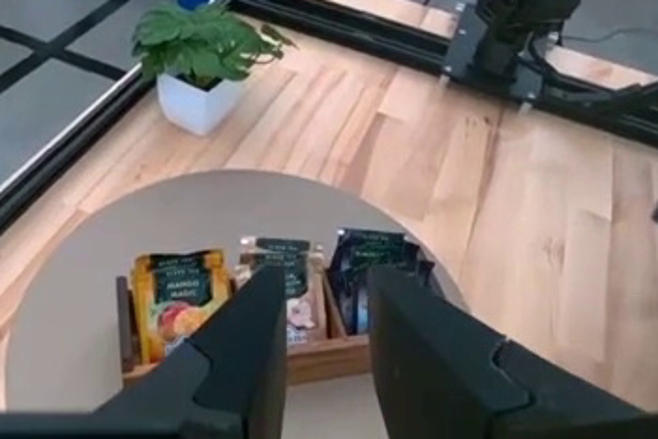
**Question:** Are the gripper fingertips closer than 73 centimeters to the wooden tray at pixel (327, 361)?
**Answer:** yes

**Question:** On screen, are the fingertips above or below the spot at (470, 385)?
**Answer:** above

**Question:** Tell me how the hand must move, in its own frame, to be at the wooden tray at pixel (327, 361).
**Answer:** 2.7 centimeters right; 21.6 centimeters down; 28.3 centimeters forward

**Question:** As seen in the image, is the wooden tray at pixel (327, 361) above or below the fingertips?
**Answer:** below

